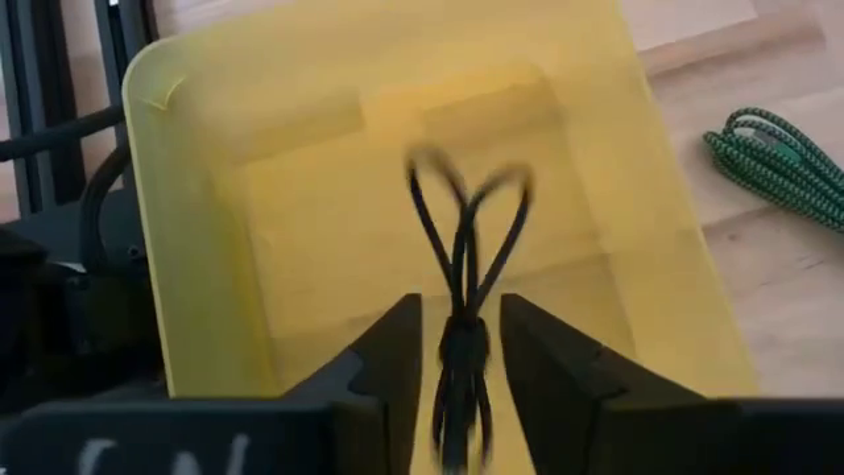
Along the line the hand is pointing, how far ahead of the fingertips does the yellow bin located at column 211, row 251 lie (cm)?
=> Something like 8.5 cm.
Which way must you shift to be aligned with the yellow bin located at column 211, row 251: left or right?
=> left
